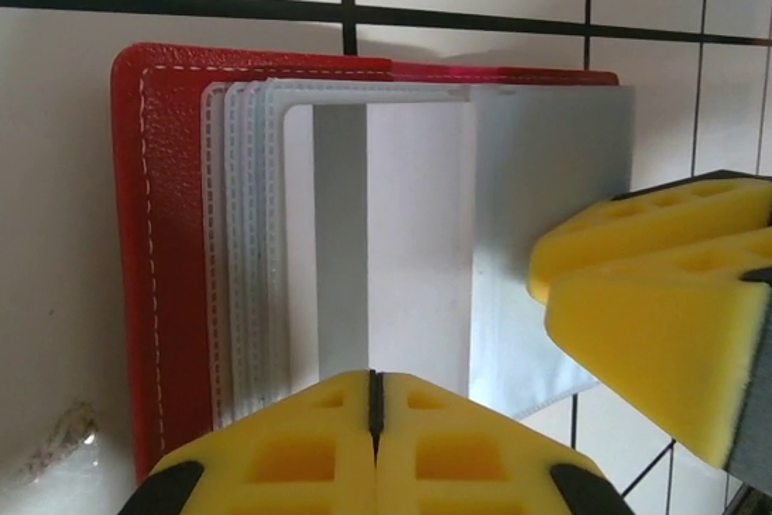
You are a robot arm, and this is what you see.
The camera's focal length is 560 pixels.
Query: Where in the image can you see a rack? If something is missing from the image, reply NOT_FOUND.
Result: NOT_FOUND
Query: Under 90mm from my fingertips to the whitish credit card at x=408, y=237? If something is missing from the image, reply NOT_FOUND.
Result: yes
